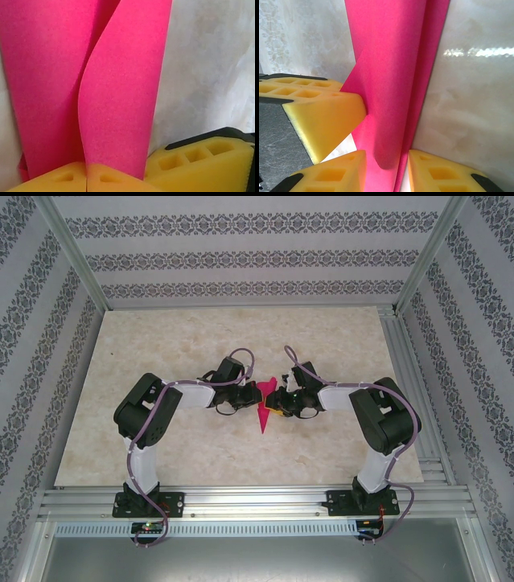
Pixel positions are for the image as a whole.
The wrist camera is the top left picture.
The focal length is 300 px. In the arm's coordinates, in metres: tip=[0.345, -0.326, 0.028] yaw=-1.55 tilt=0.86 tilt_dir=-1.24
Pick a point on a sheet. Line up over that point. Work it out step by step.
Sheet: pixel (127, 60)
Spot straight below the gripper: (64, 165)
Error right in the image ≈ 0.015 m
Error up in the image ≈ 0.036 m
Image right, in the arm's axes = (cos(yaw), sin(yaw)) = (cos(-1.55), sin(-1.55)) = (0.021, -1.000)
Image up, in the arm's axes = (-sin(yaw), cos(yaw)) = (1.000, 0.021)
Move = error right · image right + error up · image up = 0.015 · (0.021, -1.000) + 0.036 · (1.000, 0.021) = (0.036, -0.014) m
New position = tip + move = (0.345, -0.326) + (0.036, -0.014) = (0.381, -0.340) m
Distance to move = √(0.036² + (-0.014)²) = 0.039 m
Already lined up (within 0.02 m)? 0.039 ≥ 0.02, so no
